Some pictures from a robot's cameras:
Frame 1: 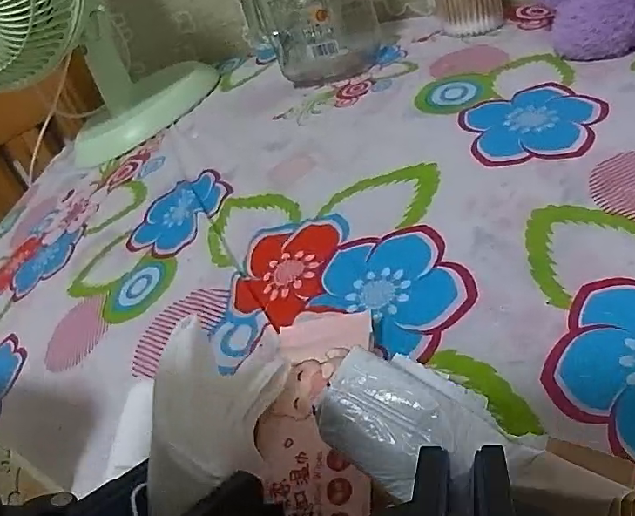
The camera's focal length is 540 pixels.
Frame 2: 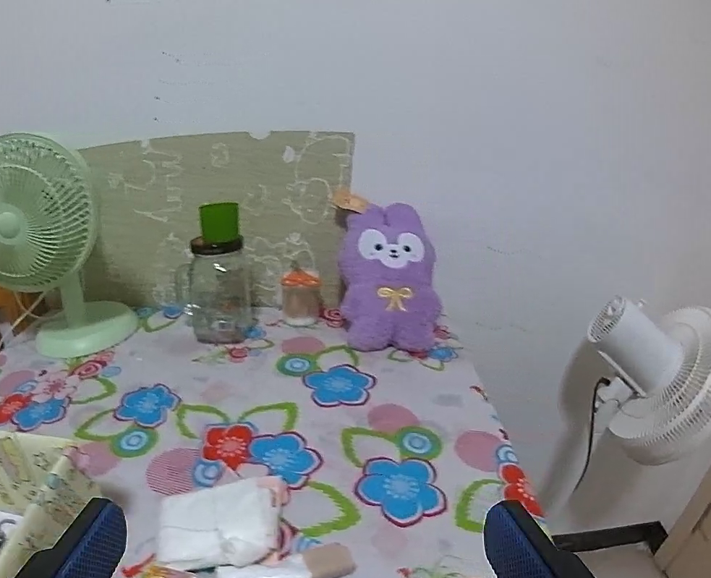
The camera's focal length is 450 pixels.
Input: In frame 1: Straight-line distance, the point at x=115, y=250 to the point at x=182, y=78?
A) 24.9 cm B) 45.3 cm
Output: A
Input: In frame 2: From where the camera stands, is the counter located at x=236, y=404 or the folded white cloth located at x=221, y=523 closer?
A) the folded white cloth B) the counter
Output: A
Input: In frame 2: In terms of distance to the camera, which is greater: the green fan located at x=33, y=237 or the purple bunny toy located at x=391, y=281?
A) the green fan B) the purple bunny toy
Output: B
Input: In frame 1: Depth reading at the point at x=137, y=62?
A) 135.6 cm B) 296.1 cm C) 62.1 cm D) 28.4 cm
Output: C
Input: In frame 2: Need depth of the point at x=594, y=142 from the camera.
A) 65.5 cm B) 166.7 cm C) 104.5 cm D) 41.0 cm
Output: A
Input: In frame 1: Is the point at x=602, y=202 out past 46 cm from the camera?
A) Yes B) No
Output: B
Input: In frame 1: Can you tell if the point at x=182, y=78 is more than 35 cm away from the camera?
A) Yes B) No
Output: A
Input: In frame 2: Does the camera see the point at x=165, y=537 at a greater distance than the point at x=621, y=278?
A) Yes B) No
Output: B
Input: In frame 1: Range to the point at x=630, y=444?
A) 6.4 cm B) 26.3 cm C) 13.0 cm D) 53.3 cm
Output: C
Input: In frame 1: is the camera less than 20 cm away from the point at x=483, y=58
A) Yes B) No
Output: B
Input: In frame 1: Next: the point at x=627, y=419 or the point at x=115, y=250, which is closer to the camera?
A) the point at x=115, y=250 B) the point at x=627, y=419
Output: B
